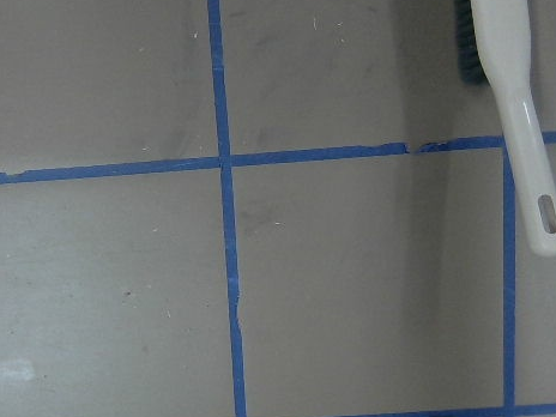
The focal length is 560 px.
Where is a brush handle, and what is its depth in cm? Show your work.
Location: (535, 183)
Endpoints: (510, 91), (552, 255)
Apparent size = √((552 - 510)² + (255 - 91)²) = 169 px
Real size ≈ 12.2 cm
Distance from the camera = focal length × real size / apparent size = 560 × 12.2 / 169 = 40.4 cm
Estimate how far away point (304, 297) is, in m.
0.487
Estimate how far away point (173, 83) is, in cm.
46.7
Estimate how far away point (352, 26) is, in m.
0.457
